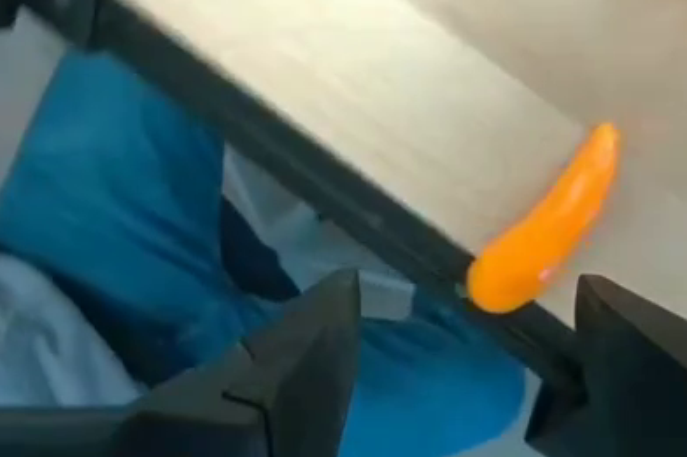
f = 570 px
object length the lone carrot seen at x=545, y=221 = 4.7 centimetres
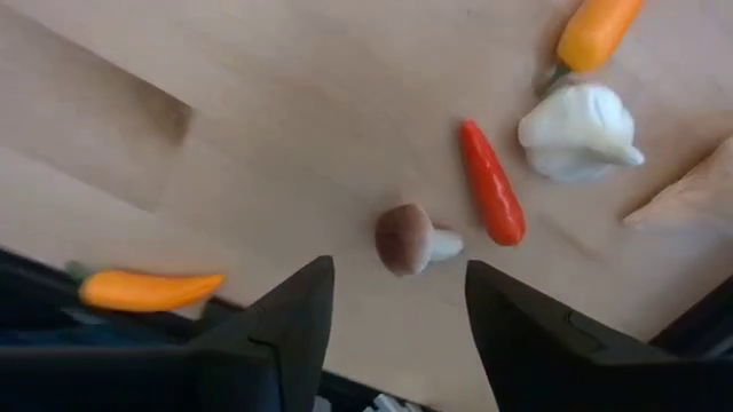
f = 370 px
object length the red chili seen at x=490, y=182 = 5.2 centimetres
